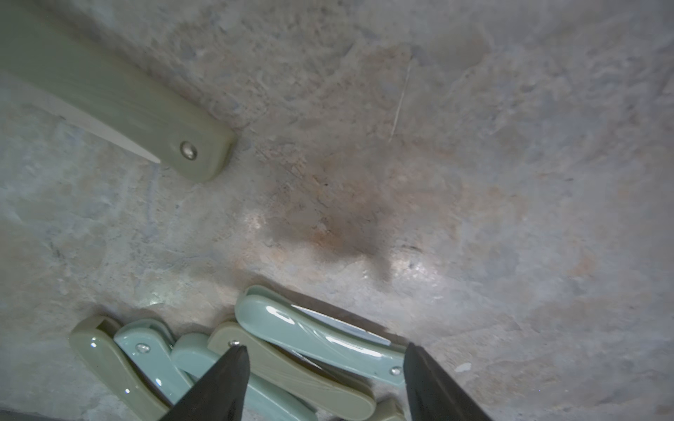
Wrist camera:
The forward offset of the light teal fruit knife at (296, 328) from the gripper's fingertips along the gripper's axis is 0.012 meters.
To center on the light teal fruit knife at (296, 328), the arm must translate left.
